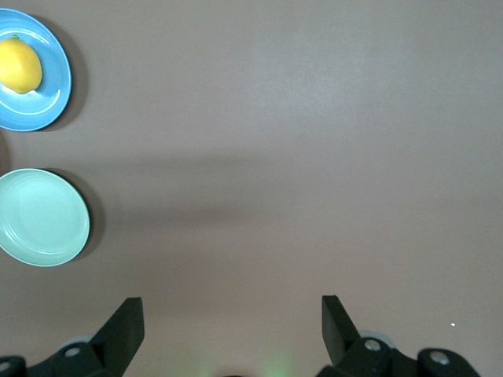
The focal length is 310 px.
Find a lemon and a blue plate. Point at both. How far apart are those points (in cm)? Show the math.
Lemon: pixel (18, 66), depth: about 48.6 cm
Blue plate: pixel (49, 101), depth: about 54.3 cm
Offset in the image plane: about 4.2 cm
Depth offset = 54.3 - 48.6 = 5.7 cm
Distance = sqrt(offset in the image plane^2 + depth offset^2) = sqrt(4.2^2 + 5.7^2) = 7.1 cm
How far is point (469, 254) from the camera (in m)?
0.610
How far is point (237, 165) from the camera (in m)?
0.575
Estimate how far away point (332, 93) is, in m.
0.543
